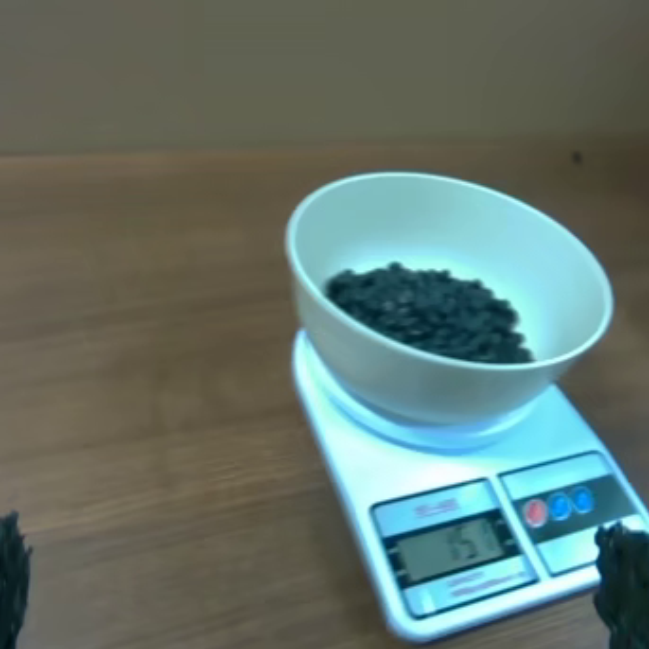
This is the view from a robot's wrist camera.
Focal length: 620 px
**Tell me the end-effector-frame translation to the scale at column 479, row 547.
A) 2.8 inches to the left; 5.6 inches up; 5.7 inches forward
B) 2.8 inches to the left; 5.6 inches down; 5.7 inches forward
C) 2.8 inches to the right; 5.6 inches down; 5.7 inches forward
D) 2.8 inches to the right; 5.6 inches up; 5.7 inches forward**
C)

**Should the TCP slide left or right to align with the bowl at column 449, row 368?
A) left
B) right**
B)

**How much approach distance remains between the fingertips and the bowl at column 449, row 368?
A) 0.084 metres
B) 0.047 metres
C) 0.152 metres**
C)

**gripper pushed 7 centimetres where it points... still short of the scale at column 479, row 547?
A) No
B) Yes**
B)

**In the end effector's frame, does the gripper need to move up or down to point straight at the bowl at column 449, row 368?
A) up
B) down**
B)

